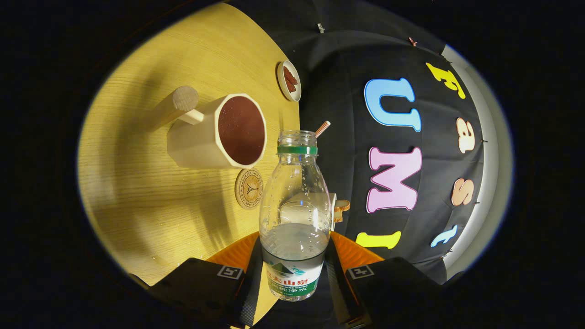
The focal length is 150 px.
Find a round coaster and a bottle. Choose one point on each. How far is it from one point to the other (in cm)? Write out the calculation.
Round coaster: at (248, 181), depth ≈ 28.5 cm
Bottle: at (295, 206), depth ≈ 9.9 cm
Gap across the image ≈ 9.3 cm
Depth gap = 28.5 − 9.9 = 18.6 cm
Distance = √(gap across the image² + depth gap²) = √(9.3² + 18.6²) = 20.8 cm
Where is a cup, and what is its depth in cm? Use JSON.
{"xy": [216, 140], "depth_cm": 9.8}
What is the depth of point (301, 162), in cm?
10.5
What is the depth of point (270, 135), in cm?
39.7
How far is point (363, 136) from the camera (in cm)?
61.5
